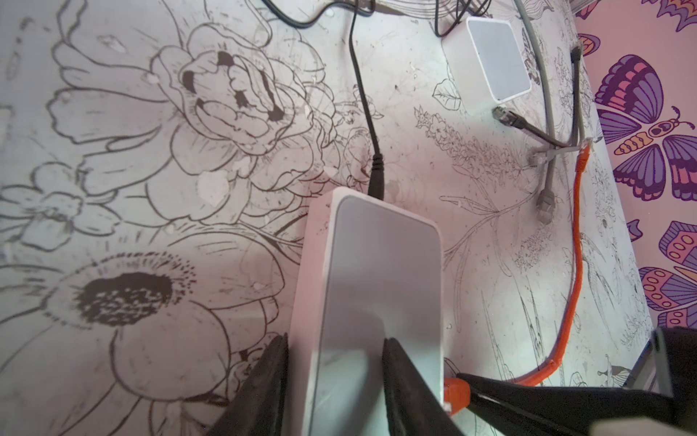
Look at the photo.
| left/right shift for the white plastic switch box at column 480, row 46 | right by 12.1 cm |
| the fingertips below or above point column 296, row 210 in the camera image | below |
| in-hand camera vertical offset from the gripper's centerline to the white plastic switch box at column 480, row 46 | up by 11.2 cm |
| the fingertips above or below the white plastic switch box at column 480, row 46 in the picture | below |
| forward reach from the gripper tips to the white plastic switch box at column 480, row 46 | 17.0 cm |
